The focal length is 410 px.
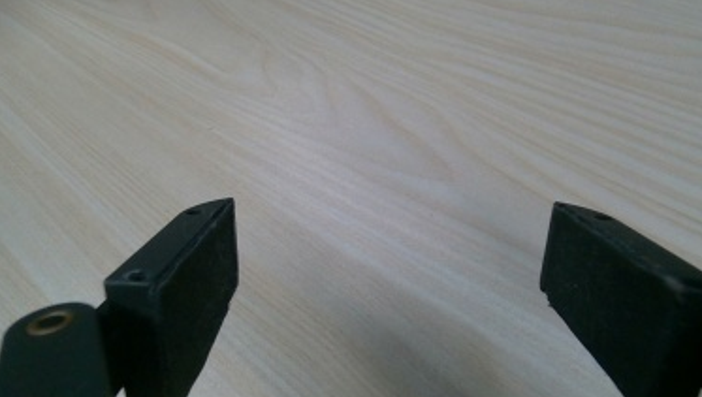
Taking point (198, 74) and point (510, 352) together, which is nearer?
point (510, 352)

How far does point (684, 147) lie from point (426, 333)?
12.9 cm

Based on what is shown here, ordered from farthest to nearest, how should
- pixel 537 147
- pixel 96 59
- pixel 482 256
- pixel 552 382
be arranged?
pixel 96 59, pixel 537 147, pixel 482 256, pixel 552 382

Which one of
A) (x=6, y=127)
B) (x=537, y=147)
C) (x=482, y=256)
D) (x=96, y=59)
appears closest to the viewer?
(x=482, y=256)

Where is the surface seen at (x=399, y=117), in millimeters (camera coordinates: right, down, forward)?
(22, -36, 183)

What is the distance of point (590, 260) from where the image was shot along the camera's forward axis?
80 mm

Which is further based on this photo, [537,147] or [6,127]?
[6,127]

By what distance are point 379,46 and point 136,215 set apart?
0.457ft

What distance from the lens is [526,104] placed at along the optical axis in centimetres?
18.0

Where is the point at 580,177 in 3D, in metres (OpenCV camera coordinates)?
(0.090, -0.008, 0.160)

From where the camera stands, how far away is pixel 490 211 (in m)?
0.16

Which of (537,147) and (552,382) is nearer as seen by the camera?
(552,382)

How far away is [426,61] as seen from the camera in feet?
0.65

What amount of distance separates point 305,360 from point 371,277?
0.04 meters

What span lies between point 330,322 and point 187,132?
11.2cm

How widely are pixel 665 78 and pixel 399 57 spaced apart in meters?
0.12

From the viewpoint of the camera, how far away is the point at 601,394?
0.12 meters

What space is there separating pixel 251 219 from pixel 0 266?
102mm

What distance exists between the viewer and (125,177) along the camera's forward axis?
0.590 ft

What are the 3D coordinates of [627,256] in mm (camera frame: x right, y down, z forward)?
(48, 10, 71)

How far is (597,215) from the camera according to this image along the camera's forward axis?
0.09m

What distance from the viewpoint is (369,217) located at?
0.524 feet

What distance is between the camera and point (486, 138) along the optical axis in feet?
0.57
